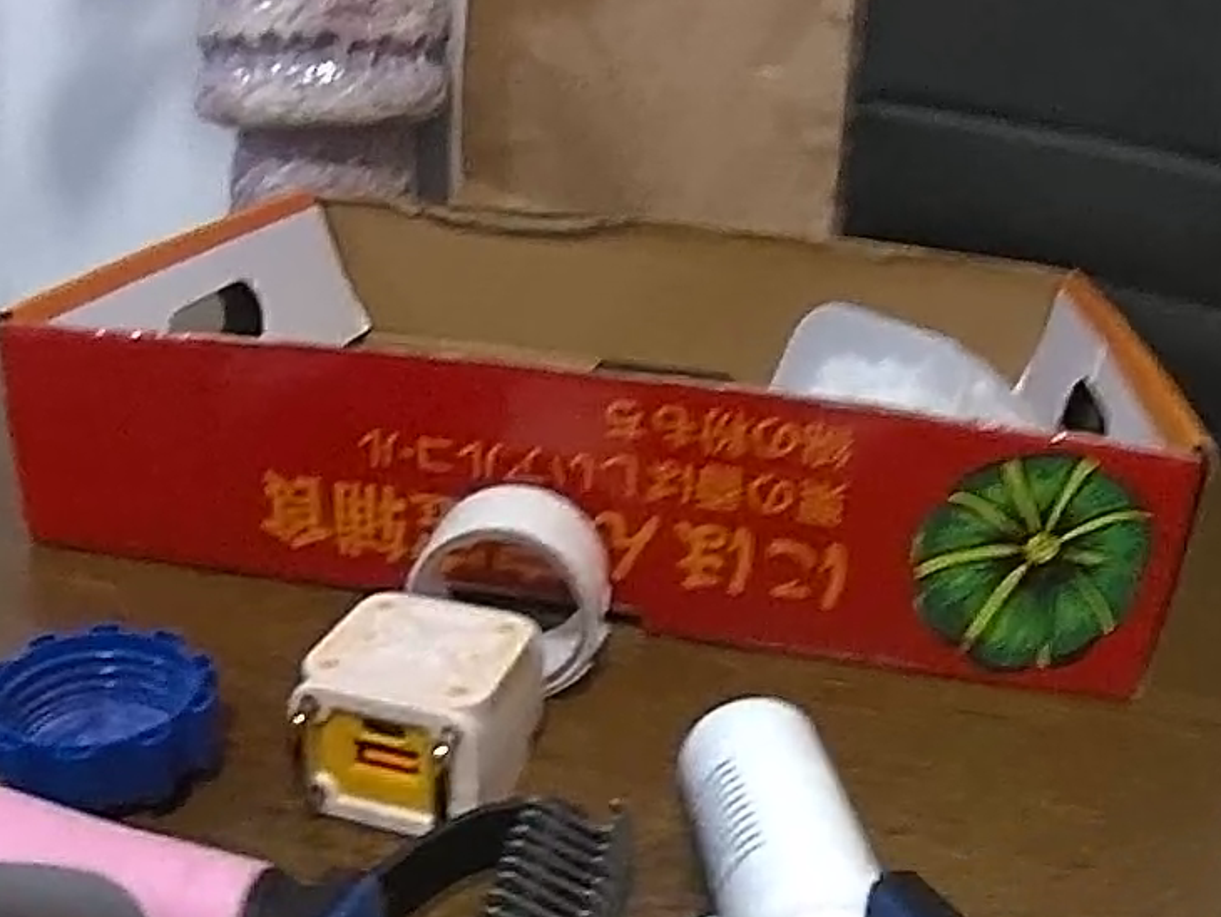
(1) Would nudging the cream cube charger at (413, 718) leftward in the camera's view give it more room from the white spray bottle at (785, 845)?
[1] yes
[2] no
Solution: 1
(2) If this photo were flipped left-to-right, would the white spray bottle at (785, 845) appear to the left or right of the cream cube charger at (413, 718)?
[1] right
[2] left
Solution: 2
